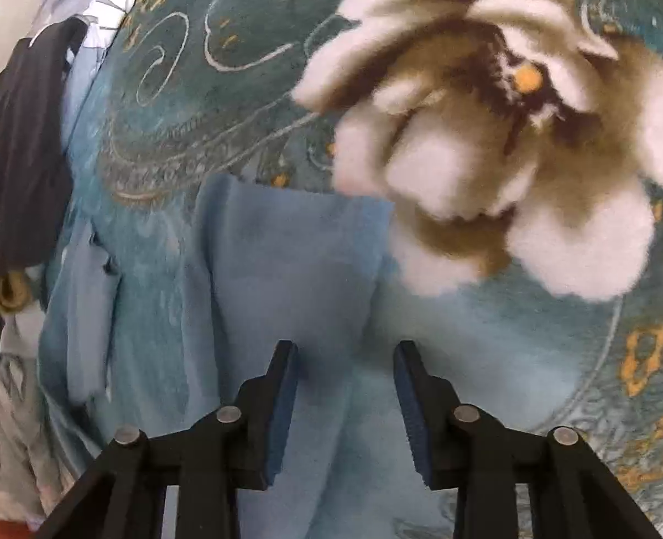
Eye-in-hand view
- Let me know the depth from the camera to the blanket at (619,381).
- 80 millimeters.
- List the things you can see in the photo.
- In view are a black two-fingered gripper, a blue cloth, a floral teal fabric, and a pile of dark, beige and other cloth items at the left.
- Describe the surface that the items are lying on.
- They are lying on a teal, patterned fabric with a large cream and brown flower on it.
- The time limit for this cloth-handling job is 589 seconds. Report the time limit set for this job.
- The time limit is 589 seconds.
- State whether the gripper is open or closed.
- The gripper is open, with a gap between its two fingers.
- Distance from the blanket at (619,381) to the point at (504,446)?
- 61 millimeters.
